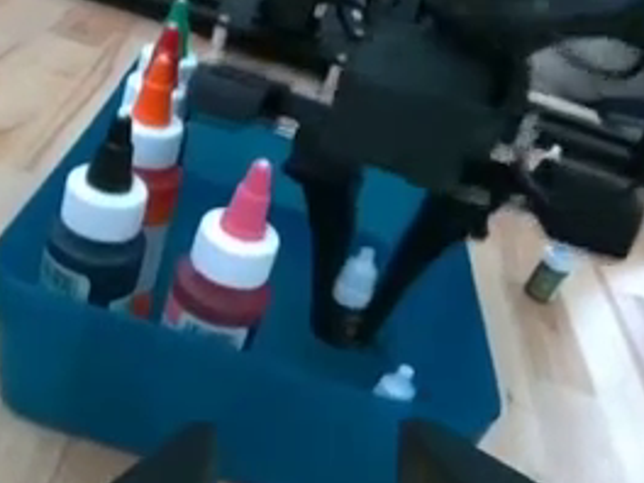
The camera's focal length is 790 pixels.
camera depth of the spot at pixel <420, 447> (centimetres): 9
closer to camera (the spot at pixel <245, 67> vs the spot at pixel <345, 81>): spot at pixel <345, 81>
which nearer the spot at pixel <113, 269> or the spot at pixel <159, 52>: spot at pixel <113, 269>
depth of the spot at pixel <223, 157> (centimetres): 50
the spot at pixel <8, 120> distance to camera (centimetres): 48
